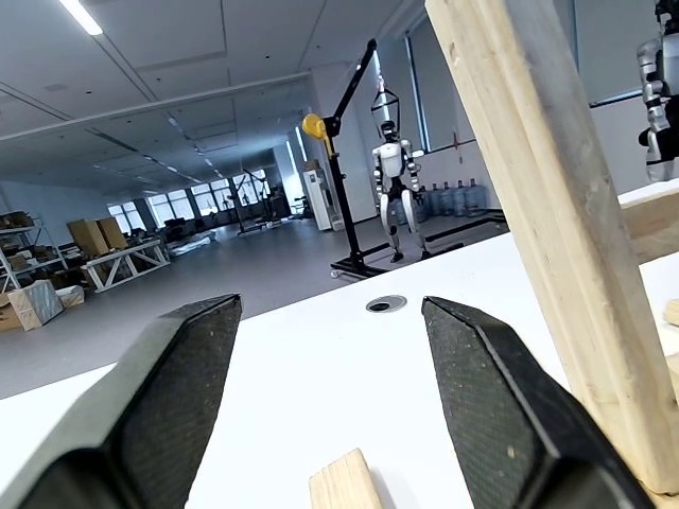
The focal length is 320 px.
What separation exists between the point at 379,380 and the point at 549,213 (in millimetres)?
217

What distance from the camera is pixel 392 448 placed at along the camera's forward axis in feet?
0.721

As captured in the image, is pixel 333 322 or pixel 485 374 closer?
pixel 485 374

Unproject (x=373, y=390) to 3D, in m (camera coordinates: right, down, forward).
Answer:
(0.030, 0.098, 0.279)

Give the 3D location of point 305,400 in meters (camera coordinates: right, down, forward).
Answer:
(-0.031, 0.110, 0.291)

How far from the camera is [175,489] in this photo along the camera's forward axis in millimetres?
63

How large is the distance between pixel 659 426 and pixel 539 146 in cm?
11.6

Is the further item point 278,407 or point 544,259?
point 278,407

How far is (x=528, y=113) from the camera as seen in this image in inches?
3.96

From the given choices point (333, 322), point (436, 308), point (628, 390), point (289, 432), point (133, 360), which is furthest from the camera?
point (333, 322)

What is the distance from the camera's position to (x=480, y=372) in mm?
66

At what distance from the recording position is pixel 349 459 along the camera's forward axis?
0.629 feet

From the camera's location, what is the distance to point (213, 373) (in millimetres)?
80

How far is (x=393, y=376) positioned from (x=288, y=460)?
0.111 meters

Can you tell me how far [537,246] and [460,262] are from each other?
417 mm

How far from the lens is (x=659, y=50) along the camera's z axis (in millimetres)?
1411

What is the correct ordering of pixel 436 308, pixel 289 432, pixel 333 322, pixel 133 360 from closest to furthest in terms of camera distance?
1. pixel 133 360
2. pixel 436 308
3. pixel 289 432
4. pixel 333 322

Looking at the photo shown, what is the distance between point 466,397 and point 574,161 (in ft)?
0.269

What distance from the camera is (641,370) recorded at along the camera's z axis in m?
0.116

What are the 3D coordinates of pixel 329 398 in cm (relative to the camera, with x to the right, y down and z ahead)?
(-0.9, 10.7, 28.6)

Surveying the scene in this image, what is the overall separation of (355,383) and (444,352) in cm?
22.3

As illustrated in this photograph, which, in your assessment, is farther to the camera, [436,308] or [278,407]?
[278,407]

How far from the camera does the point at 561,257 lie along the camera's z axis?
116 mm
